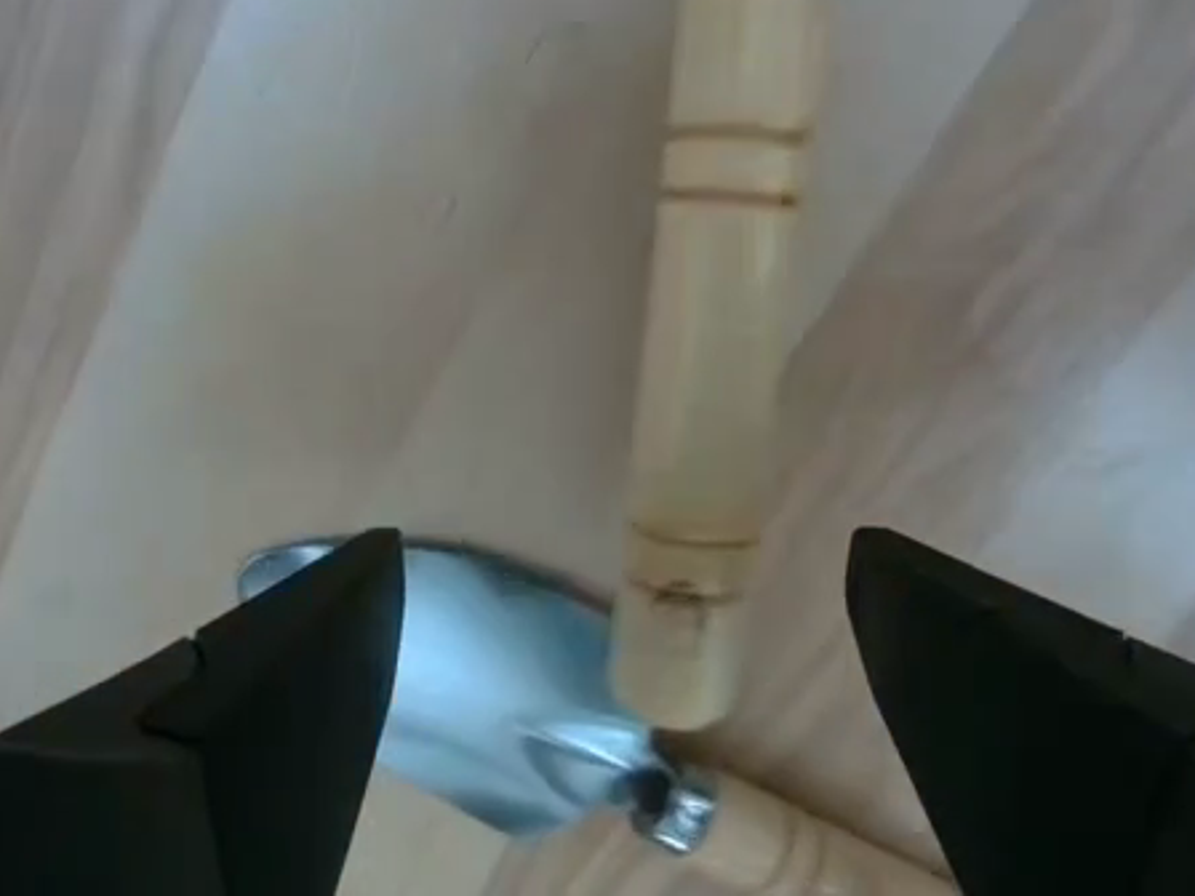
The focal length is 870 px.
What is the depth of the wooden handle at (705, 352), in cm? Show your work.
True size ≈ 2.0 cm
Edge pixels: (643, 346), (781, 361)
Apparent size = √((781 - 643)² + (361 - 346)²) = 139 px
Distance from the camera = focal length × true size / apparent size = 870 × 2.0 / 139 = 12.5 cm
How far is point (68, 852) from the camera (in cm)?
4.5
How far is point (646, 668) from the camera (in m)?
0.136
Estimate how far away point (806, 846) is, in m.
0.175
